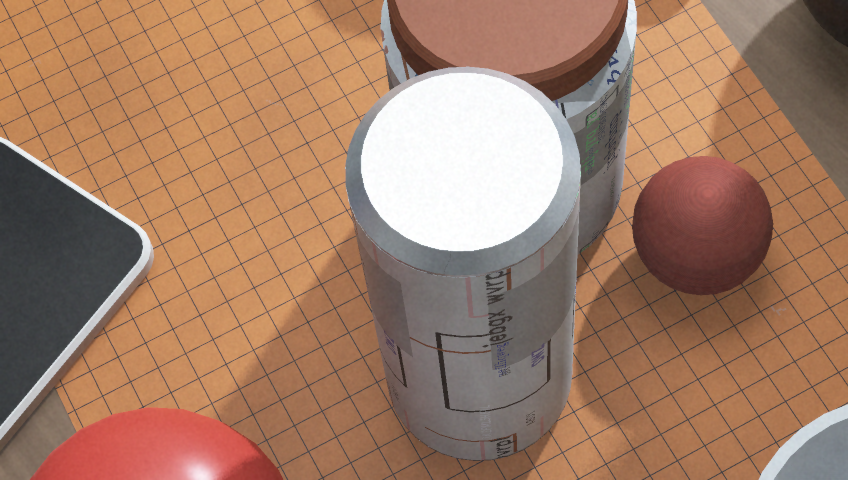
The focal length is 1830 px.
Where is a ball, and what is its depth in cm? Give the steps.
Position in the image: (702, 225)
Edges: (632, 225), (772, 225)
Apparent size = 772 - 632 = 140 px
Actual size ≈ 3.9 cm
Depth = focal length × actual size / apparent size = 1830 × 3.9 / 140 = 51.0 cm
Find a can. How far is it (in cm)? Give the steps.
Position in the image: (469, 256)
Edges: (362, 264), (576, 264)
Apparent size = 576 - 362 = 214 px
Actual size ≈ 5.1 cm
Depth = focal length × actual size / apparent size = 1830 × 5.1 / 214 = 43.6 cm
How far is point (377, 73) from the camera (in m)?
0.575
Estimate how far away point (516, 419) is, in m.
0.490
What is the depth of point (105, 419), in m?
0.474
